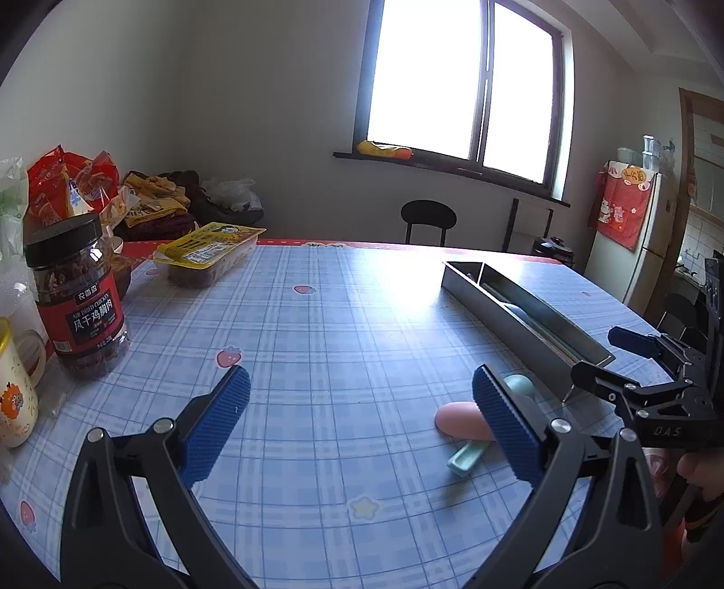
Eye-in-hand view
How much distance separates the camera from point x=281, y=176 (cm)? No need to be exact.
around 113 cm
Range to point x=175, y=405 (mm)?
around 173 mm
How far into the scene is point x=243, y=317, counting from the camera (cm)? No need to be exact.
around 30 cm
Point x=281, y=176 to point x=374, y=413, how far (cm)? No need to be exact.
around 117 cm
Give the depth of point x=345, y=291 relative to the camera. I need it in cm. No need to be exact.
around 38 cm
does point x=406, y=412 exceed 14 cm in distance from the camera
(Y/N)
Y
